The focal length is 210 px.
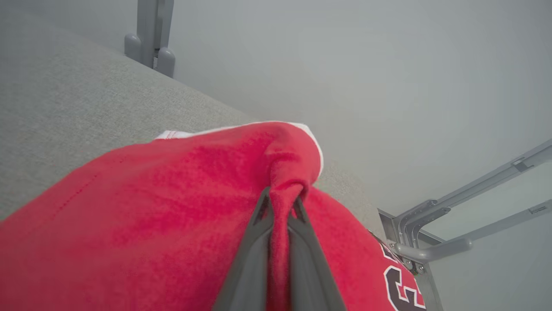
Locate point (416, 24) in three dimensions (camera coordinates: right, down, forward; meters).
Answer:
(0.270, -0.288, 0.393)

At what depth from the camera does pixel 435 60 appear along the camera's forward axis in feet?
1.402

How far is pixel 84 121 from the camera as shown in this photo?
17.2cm

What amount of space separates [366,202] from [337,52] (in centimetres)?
33.7

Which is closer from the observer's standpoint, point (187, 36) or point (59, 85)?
point (59, 85)

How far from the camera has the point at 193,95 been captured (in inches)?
10.68

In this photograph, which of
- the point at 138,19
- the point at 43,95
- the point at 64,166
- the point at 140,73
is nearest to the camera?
the point at 64,166

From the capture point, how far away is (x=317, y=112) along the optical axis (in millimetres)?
554

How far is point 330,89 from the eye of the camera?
19.98 inches

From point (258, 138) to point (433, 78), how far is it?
52.2cm

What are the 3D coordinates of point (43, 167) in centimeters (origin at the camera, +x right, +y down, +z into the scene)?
(-15.7, -0.4, 13.7)

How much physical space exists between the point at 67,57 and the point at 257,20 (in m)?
0.351

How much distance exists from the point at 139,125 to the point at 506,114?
0.724 metres

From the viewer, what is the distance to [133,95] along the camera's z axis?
0.219 meters

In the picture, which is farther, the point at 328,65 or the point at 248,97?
the point at 248,97

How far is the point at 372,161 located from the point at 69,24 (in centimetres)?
86.5

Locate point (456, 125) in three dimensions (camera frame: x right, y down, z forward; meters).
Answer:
(0.445, -0.119, 0.511)

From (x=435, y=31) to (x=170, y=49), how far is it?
578 mm

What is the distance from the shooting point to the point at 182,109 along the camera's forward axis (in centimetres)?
24.2

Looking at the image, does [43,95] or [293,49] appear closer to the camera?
[43,95]

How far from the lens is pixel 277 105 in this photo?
0.560m

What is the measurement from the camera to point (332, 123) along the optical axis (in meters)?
0.567

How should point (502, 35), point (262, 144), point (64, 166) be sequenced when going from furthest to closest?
1. point (502, 35)
2. point (64, 166)
3. point (262, 144)
